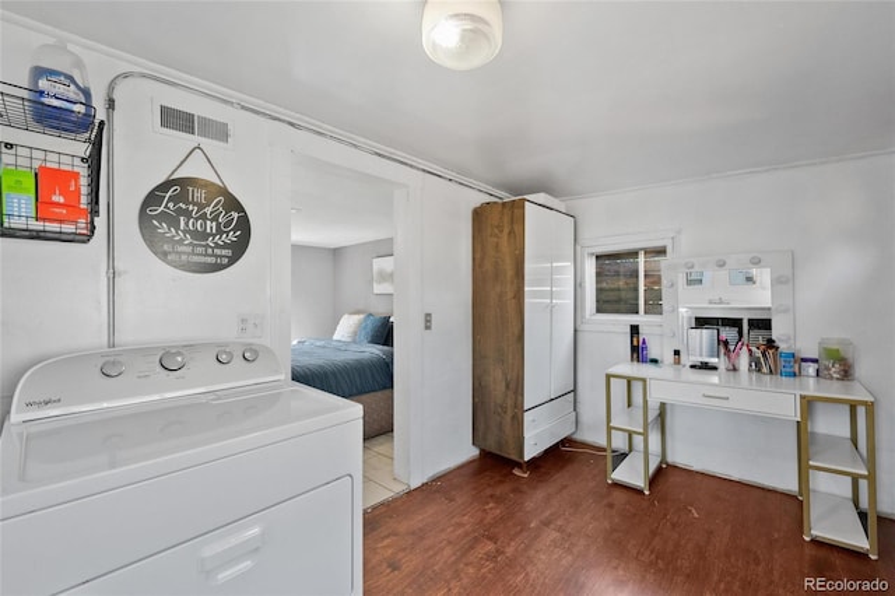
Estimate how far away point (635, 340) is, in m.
3.096
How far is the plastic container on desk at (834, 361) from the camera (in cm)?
240.4
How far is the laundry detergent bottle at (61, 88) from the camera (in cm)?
131.0
